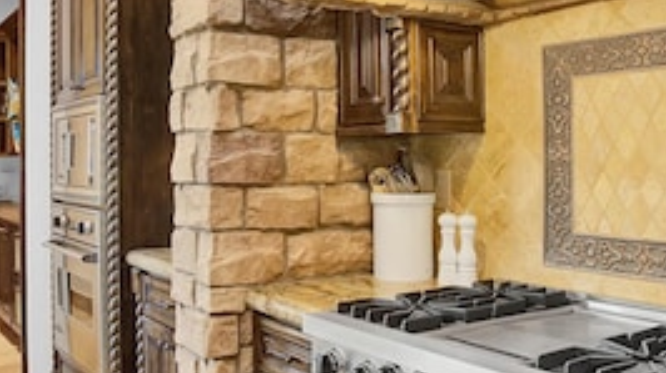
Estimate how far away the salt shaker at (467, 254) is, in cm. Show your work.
Opposite edges: (467, 213), (467, 285)
Actual span ≈ 22.2 cm
Span in pixels = 285 - 213 = 72 px
Focal length ≈ 790 px
Distance from the camera = focal length * actual span / span in pixels = 790 * 22.2 / 72 = 243.6 cm
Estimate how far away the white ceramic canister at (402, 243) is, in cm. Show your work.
Opposite edges: (402, 192), (402, 284)
Actual span ≈ 29.3 cm
Span in pixels = 284 - 192 = 92 px
Distance from the camera = focal length * actual span / span in pixels = 790 * 29.3 / 92 = 251.6 cm
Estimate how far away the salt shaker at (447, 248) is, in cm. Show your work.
Opposite edges: (448, 211), (447, 285)
Actual span ≈ 23.0 cm
Span in pixels = sqrt((448 - 447)^2 + (285 - 211)^2) = 74 px
Distance from the camera = focal length * actual span / span in pixels = 790 * 23.0 / 74 = 245.5 cm
